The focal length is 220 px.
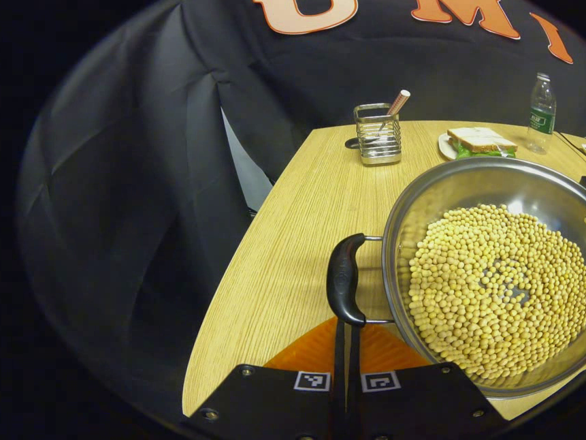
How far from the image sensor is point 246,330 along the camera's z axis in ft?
0.59

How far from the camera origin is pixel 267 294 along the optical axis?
20.6cm

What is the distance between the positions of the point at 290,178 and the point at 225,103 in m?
0.45

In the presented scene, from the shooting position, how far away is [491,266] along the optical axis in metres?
0.14

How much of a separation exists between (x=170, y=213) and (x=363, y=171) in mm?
518

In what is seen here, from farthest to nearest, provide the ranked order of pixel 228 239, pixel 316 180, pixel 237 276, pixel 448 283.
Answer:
pixel 228 239 → pixel 316 180 → pixel 237 276 → pixel 448 283

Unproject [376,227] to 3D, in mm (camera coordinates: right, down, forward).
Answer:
(94, 11, 232)

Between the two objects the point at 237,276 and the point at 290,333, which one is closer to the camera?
the point at 290,333

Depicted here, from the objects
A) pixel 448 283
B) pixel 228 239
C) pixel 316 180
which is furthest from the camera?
pixel 228 239

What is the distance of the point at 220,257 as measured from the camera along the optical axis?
2.295 ft

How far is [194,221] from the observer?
0.62 meters

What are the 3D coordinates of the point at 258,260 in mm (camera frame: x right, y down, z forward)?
(-41, 52, 245)

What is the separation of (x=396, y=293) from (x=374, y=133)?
0.933ft

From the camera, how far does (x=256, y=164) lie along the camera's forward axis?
71.6cm

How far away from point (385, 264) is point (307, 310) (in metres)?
0.09

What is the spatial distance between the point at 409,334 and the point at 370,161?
29.6cm

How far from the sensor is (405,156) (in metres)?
0.33

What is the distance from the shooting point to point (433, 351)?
0.359ft

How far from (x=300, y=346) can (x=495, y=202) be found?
0.27 m

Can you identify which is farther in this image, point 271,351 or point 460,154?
point 460,154

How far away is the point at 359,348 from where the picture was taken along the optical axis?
0.09 meters

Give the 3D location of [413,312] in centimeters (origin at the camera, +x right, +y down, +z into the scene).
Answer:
(9.2, 8.8, 14.1)

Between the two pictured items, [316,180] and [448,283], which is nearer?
[448,283]
